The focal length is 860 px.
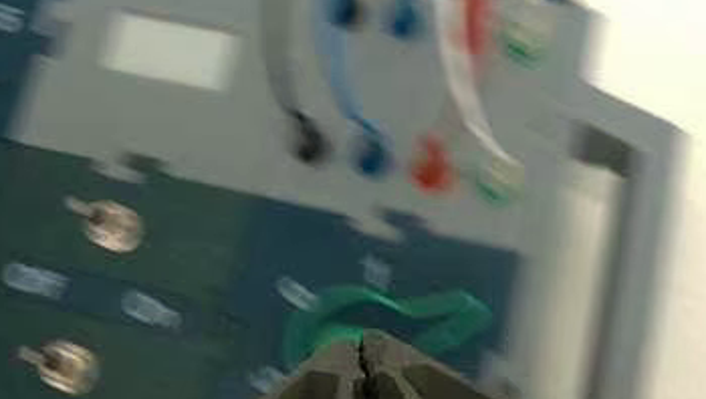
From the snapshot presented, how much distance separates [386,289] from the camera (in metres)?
0.31

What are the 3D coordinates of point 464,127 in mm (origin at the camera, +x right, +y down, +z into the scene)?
(41, -26, 321)

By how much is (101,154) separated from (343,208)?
0.314ft

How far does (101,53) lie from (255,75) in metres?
0.06

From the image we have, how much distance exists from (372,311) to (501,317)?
0.04 m

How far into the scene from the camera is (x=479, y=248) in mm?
308

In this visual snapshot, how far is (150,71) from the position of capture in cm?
33.4

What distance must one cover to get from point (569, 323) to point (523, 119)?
0.318 ft

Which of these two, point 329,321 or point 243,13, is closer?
point 329,321

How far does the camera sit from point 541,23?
328mm

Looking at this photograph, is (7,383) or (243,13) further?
(243,13)

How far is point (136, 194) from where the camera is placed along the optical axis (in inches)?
12.63

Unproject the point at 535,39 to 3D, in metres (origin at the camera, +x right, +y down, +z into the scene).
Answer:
(0.068, -0.060, 0.327)

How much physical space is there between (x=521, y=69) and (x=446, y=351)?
0.358ft

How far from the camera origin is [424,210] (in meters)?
0.31

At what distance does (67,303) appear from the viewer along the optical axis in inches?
12.23

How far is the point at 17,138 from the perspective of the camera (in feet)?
1.08

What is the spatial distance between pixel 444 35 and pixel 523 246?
0.09 meters

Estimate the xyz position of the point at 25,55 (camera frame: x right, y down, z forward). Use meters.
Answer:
(-0.131, -0.058, 0.338)

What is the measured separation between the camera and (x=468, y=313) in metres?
0.30
